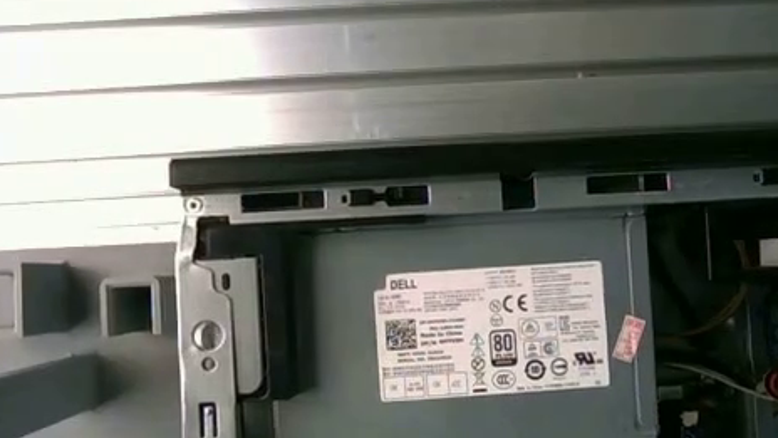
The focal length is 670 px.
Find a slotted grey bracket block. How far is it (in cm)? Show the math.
Position in the image: (37, 282)
Edge pixels: (10, 270), (15, 337)
Size in pixels = √((15 − 10)² + (337 − 270)²) = 67 px
Actual size ≈ 3.4 cm
Depth = focal length × actual size / size in pixels = 670 × 3.4 / 67 = 34.0 cm
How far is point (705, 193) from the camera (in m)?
0.217
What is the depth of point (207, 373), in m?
0.208
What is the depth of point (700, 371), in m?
0.362
